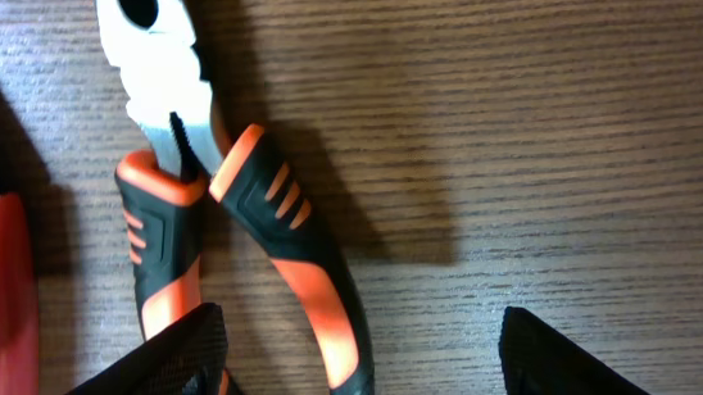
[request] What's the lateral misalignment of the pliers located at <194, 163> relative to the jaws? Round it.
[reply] 4 cm left
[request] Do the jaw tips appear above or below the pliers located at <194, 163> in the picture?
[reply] below
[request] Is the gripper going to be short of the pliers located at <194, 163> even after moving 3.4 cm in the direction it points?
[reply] no
